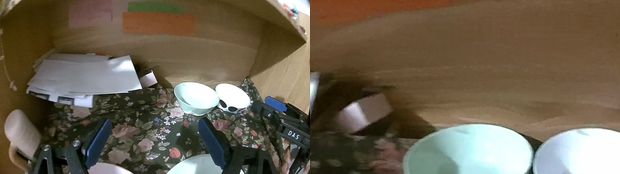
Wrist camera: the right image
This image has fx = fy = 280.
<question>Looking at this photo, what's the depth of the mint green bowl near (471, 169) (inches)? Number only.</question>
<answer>14.7</answer>
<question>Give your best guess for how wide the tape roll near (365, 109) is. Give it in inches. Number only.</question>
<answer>1.5</answer>
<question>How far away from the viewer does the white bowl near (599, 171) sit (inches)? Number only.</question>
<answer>12.5</answer>
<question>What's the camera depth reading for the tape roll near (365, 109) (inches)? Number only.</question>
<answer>13.8</answer>
